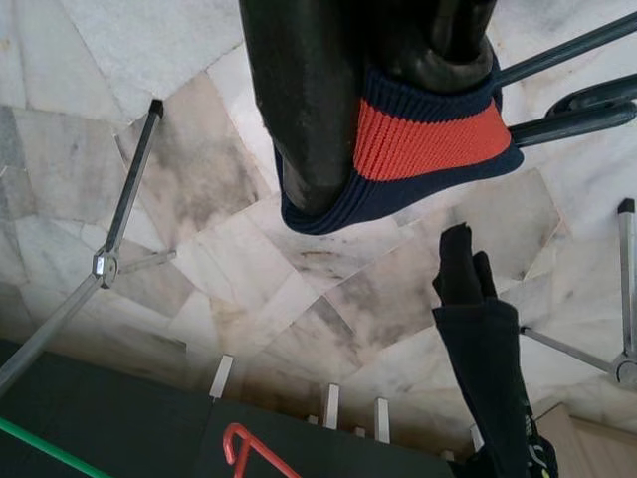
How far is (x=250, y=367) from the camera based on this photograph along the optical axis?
1.373 metres

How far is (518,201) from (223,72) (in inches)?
27.14

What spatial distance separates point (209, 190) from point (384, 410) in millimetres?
942

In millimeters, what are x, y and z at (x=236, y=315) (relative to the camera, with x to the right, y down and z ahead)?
(-251, 211, 1213)

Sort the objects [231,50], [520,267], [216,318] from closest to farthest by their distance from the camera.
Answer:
[231,50]
[520,267]
[216,318]

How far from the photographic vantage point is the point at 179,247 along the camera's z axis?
1068 mm

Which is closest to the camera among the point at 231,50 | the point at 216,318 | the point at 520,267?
the point at 231,50

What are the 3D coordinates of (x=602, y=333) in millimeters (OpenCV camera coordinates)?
(797, 243, 1099)

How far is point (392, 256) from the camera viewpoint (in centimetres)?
101.1

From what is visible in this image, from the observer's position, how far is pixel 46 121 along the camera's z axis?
88.4 centimetres

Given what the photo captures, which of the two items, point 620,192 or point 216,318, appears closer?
point 620,192

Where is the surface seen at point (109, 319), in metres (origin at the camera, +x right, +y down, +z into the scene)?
(-0.682, 0.238, 1.289)

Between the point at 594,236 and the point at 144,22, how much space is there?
1069 mm

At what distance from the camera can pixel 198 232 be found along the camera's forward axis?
103.0 centimetres

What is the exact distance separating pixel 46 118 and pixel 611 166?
122.9 cm

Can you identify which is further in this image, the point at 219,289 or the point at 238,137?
the point at 219,289

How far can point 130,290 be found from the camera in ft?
3.923

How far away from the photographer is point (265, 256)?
1056 millimetres

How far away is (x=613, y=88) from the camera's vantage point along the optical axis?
0.187 m

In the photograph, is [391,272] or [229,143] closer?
[229,143]

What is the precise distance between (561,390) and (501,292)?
51.6 cm

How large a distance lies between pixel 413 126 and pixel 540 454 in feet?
1.934

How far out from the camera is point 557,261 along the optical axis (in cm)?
97.0
